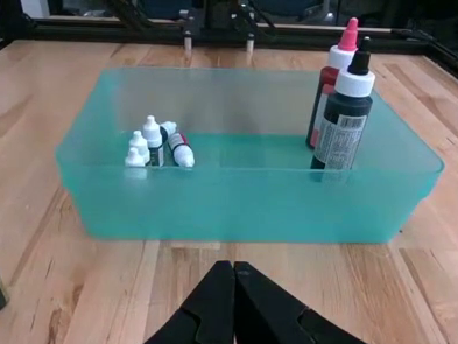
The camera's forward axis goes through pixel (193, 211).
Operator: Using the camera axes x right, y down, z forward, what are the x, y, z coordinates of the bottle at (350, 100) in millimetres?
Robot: (117, -84, 288)
